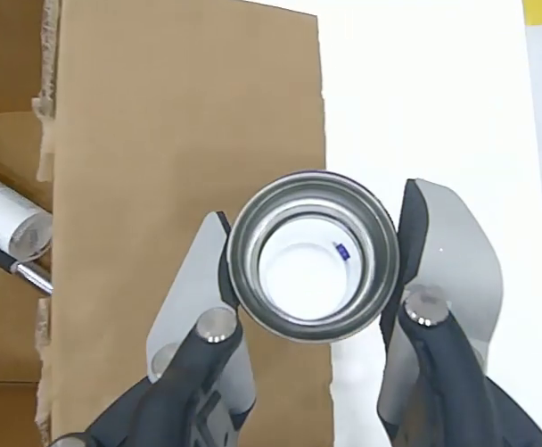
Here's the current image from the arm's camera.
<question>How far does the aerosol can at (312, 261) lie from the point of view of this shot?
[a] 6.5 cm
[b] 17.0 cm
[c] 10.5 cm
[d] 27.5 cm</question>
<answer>[c]</answer>
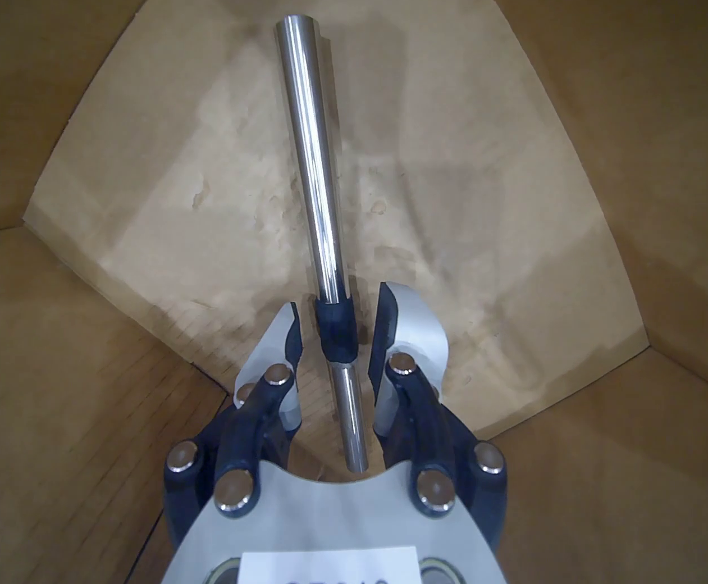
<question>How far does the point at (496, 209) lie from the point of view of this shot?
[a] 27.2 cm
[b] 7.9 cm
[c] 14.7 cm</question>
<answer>[c]</answer>
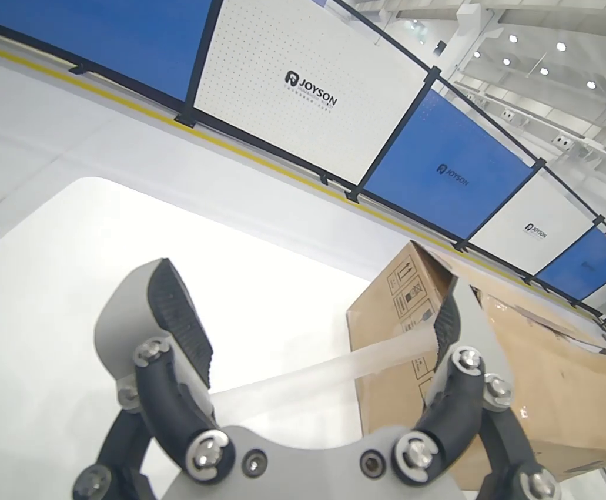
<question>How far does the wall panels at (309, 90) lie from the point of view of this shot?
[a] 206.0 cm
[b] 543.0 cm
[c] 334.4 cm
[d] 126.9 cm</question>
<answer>[a]</answer>
